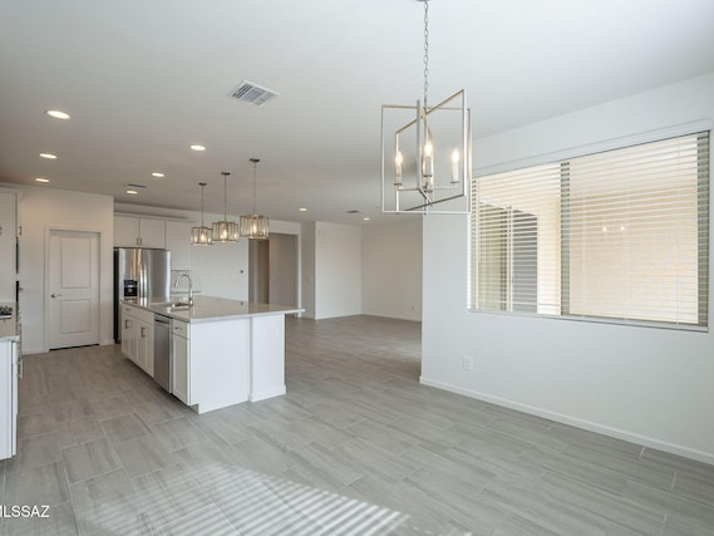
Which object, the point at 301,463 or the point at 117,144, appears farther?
the point at 117,144

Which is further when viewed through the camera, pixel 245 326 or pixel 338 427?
pixel 245 326

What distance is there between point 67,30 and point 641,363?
4260 millimetres

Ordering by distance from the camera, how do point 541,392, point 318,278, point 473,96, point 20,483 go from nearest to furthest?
point 20,483 < point 473,96 < point 541,392 < point 318,278

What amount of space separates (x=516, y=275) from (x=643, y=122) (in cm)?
149

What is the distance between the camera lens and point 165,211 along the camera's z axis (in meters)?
7.65

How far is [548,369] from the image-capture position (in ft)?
10.8

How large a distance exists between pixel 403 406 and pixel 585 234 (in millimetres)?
2170

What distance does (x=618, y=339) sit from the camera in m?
2.97

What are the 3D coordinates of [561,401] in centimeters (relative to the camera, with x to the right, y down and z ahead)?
(171, 112, 323)

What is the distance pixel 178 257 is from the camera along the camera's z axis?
6.99 metres

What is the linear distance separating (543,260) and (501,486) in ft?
6.49

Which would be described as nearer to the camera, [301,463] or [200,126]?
[301,463]

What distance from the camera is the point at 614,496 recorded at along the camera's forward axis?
7.24 ft

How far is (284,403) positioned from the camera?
356cm

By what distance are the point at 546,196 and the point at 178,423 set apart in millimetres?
3715

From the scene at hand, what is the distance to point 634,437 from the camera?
2.88 meters

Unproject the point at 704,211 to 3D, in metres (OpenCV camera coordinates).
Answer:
(2.37, -0.39, 2.68)

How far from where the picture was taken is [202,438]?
278 cm

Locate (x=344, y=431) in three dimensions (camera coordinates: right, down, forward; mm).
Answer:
(-105, 1286, 2959)

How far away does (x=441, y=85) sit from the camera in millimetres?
2671

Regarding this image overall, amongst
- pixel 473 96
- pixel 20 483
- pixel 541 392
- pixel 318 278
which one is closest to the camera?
pixel 20 483

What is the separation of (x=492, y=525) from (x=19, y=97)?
414 centimetres
